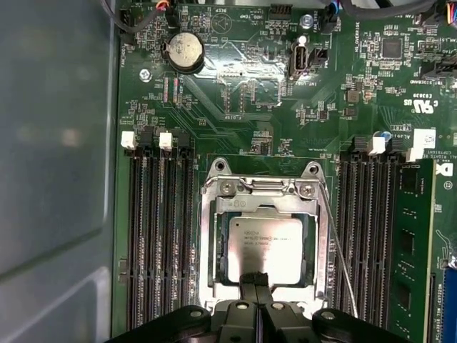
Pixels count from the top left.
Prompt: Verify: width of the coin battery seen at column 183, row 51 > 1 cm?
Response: Yes.

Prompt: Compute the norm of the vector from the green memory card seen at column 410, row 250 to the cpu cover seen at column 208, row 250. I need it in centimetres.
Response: 11.1 cm.

